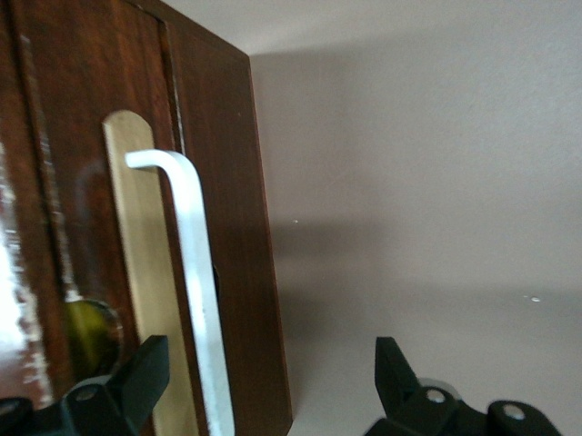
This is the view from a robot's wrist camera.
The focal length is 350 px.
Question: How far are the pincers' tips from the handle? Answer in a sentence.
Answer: The gap between the jaw tips and the handle is about 3.7 inches.

